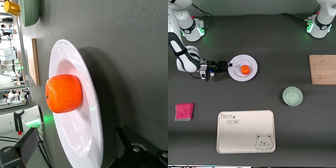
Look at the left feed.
The orange located at (64, 93) is approximately 6 centimetres in width.
